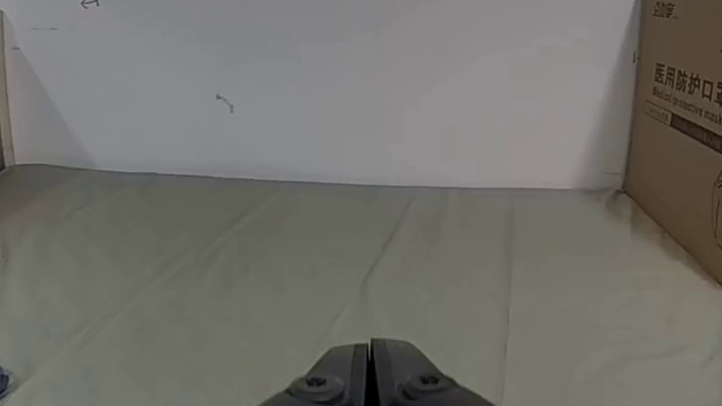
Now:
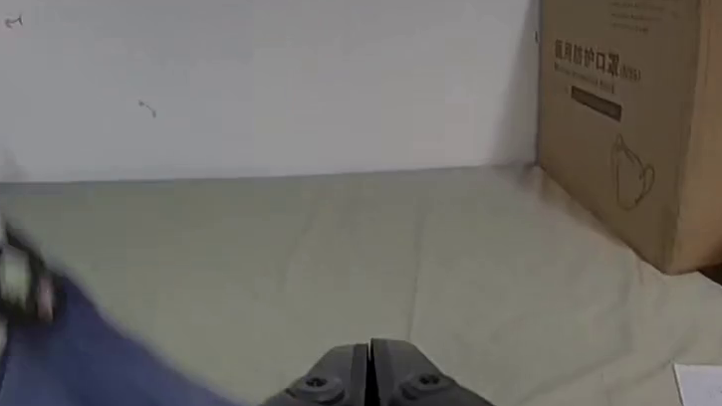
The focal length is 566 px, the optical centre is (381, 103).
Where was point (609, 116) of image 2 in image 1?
[714, 149]
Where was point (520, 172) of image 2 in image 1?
[609, 199]
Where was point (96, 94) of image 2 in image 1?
[171, 83]
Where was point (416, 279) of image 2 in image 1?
[507, 309]
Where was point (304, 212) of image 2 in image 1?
[385, 225]
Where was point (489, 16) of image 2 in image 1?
[588, 33]
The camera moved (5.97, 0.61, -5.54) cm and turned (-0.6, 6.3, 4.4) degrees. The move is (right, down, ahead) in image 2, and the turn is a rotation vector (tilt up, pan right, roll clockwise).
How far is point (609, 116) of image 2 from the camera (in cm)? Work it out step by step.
Same point in image 1: (714, 149)
Lens distortion: too large to triangulate
Estimated depth ~ 97.4 cm
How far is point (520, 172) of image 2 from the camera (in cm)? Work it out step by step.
Same point in image 1: (609, 199)
Lens distortion: too large to triangulate
Estimated depth ~ 127.4 cm
